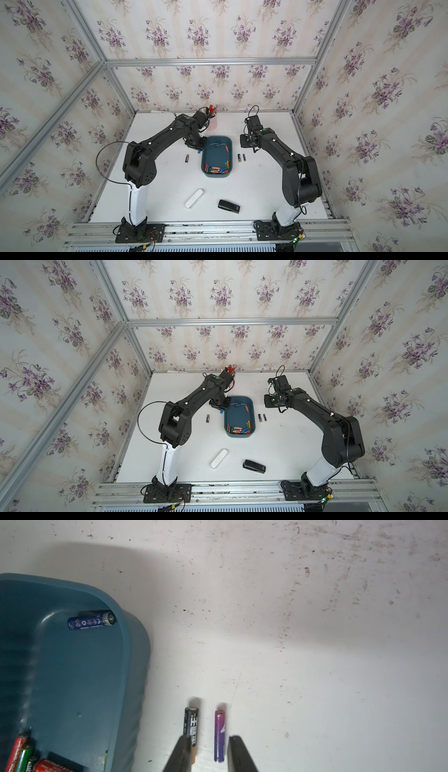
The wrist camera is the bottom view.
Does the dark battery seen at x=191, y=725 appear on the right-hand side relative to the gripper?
nope
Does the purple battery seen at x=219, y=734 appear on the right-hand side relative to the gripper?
yep
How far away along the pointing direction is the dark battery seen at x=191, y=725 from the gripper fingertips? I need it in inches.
2.7in
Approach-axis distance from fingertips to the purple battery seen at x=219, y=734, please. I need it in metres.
0.066m
